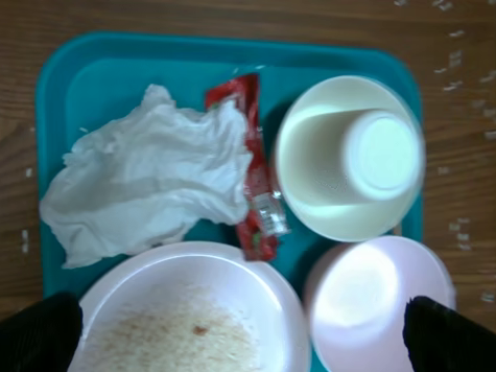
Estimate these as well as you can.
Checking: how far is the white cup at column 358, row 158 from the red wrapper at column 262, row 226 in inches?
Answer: about 3.2 inches
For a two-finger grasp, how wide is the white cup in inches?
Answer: about 3.1 inches
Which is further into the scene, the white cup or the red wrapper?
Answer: the red wrapper
